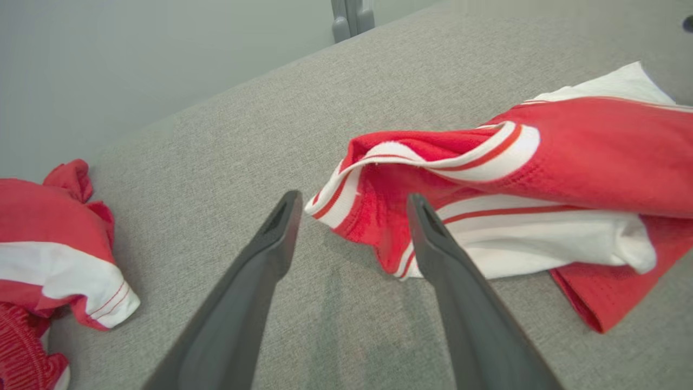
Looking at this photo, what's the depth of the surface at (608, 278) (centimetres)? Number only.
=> 14.3
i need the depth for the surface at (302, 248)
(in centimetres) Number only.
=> 18.5
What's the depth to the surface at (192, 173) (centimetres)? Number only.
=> 23.9
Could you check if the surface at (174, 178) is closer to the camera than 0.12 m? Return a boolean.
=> False
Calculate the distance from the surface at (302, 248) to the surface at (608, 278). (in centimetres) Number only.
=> 18.6
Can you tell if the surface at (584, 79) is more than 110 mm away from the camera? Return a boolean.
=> True
